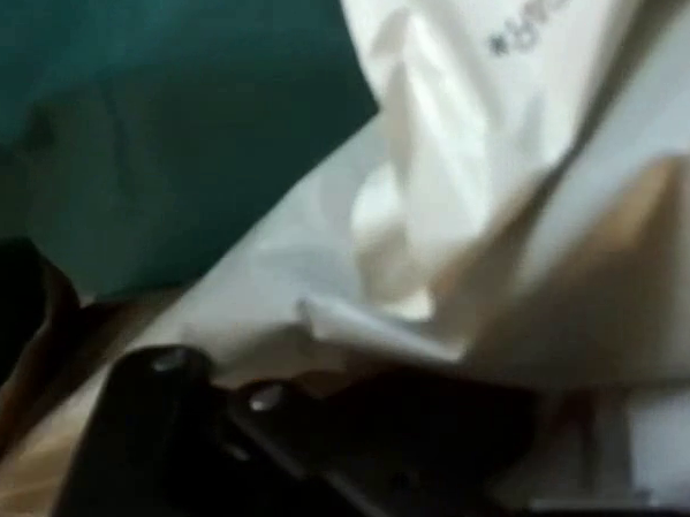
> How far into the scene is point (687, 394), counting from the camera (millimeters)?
Around 96 mm
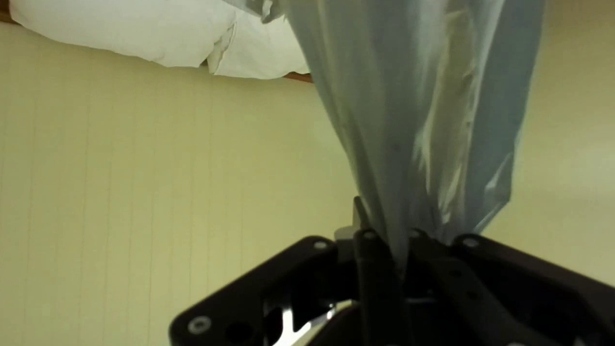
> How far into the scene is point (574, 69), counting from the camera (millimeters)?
Around 1768 mm
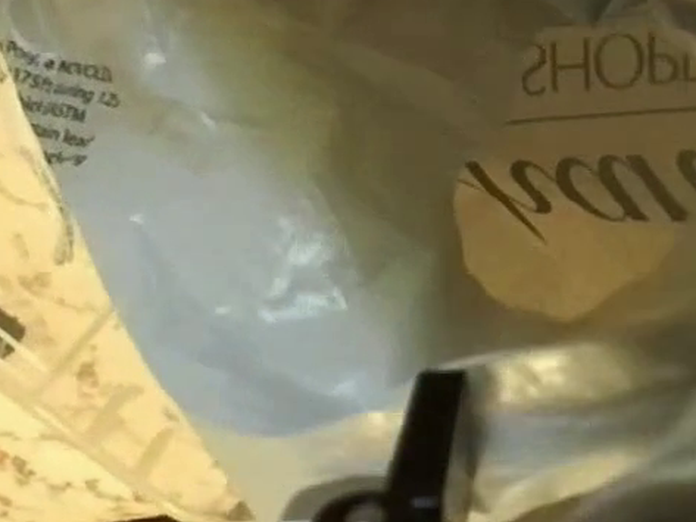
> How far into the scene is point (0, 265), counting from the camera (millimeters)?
Around 913 mm
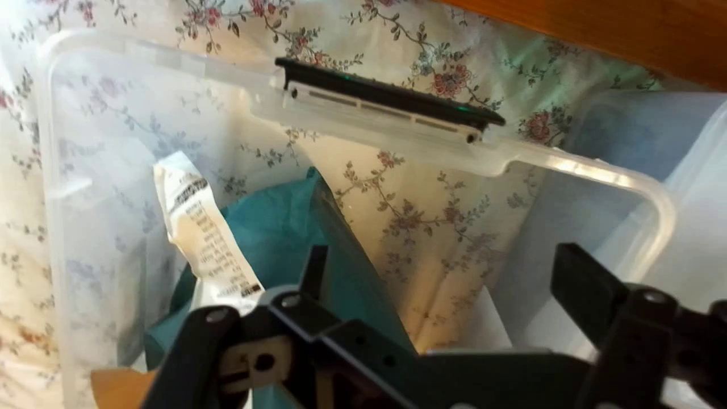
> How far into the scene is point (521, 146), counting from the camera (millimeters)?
Around 236 mm
